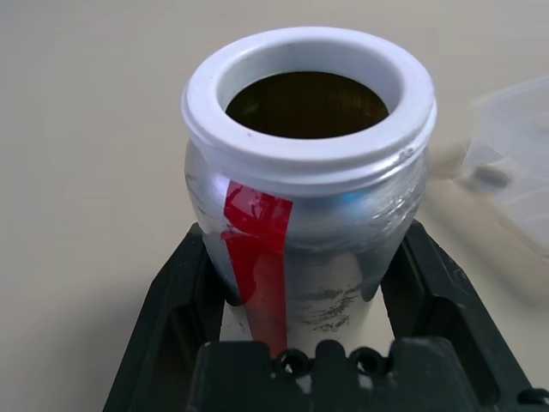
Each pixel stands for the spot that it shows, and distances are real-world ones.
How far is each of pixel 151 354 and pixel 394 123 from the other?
0.217ft

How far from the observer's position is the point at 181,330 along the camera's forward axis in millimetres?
81

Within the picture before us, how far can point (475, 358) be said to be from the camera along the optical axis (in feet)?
0.22

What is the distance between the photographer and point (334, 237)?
0.07m

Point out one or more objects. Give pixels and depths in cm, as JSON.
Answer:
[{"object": "small silver bottle", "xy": [304, 207], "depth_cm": 6.3}]

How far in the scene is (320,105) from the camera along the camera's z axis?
91mm

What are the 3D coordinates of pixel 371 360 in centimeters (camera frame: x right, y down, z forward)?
(1.7, 2.8, 6.2)

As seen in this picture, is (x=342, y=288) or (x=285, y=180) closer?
(x=285, y=180)

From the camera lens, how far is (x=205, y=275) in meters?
0.09

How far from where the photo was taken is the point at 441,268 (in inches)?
3.29

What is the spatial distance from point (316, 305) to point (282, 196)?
0.04 metres

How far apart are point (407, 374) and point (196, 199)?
0.05 meters

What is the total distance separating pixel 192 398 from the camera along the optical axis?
0.06 meters

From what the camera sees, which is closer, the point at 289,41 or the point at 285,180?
the point at 285,180

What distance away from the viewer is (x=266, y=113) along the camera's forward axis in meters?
0.09

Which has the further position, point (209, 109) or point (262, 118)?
point (262, 118)

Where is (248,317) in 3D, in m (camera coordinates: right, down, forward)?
(-0.008, 0.031, 0.096)
